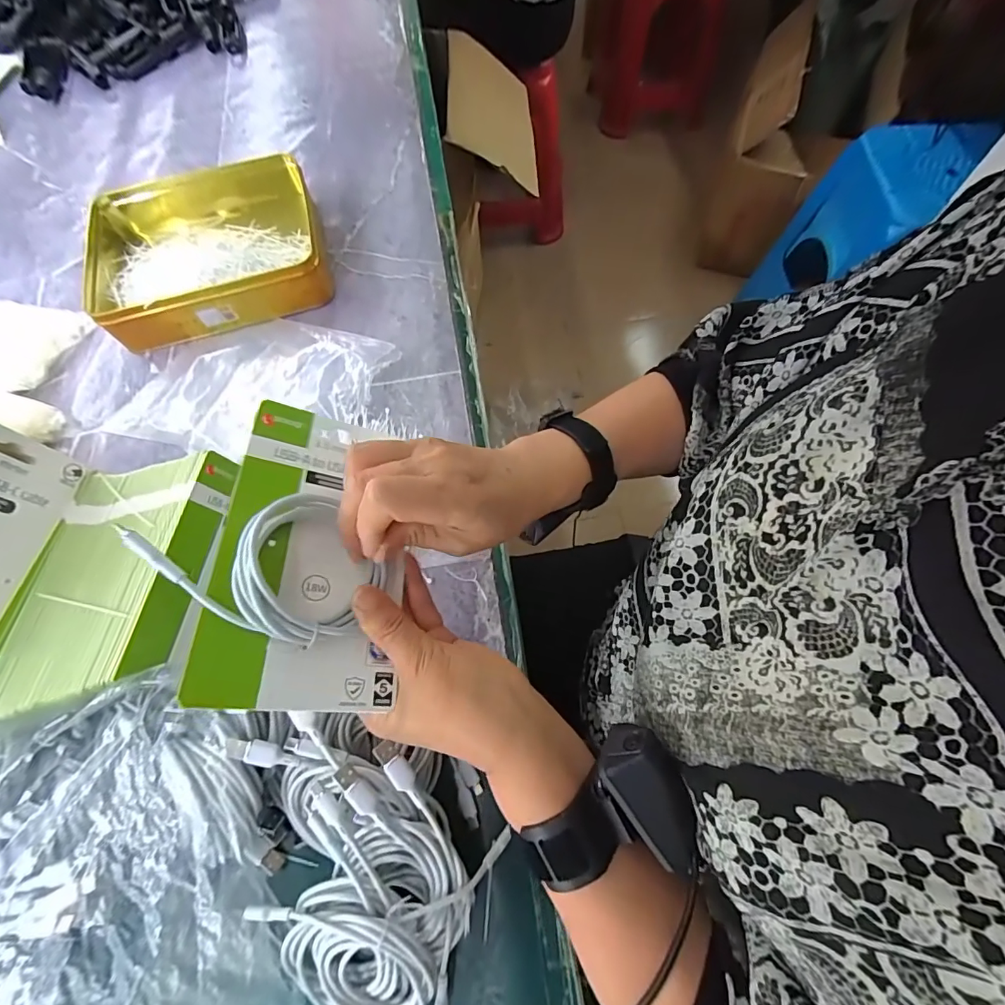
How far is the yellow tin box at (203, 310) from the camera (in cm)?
57.5
